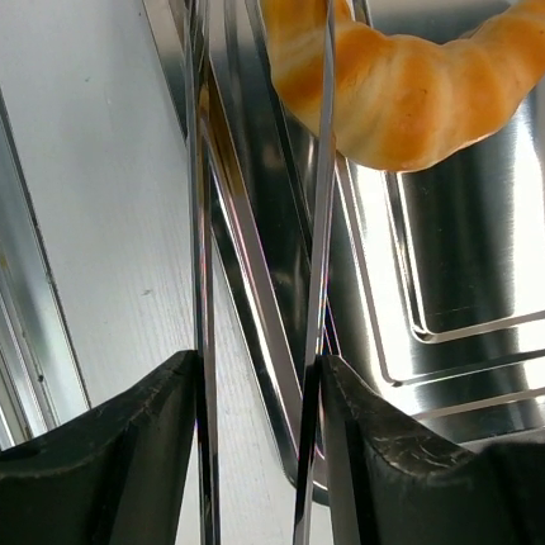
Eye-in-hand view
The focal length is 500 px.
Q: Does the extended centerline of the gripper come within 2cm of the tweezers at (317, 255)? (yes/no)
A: no
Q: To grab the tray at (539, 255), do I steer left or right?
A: right
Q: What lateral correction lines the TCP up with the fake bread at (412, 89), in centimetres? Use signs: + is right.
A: 5.5
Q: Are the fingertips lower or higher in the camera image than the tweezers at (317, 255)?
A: lower
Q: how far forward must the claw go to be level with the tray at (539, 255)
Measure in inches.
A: 3.6
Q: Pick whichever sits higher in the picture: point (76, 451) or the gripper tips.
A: the gripper tips
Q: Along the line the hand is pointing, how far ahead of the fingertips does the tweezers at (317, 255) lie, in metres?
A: 0.092
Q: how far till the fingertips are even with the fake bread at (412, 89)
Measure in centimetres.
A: 9.5
